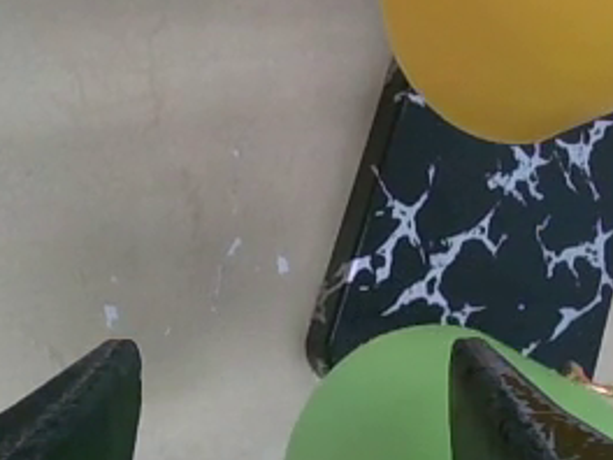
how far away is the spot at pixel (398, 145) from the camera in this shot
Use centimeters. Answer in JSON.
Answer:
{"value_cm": 36.8}
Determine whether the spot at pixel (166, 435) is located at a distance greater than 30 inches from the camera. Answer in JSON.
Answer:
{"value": false}
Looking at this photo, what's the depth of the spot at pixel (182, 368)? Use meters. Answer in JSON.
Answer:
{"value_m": 0.344}
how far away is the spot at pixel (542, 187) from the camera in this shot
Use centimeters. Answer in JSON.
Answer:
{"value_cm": 40.2}
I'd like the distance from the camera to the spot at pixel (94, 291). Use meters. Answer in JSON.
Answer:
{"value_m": 0.330}
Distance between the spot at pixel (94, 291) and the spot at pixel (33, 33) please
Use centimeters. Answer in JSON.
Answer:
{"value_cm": 9.4}
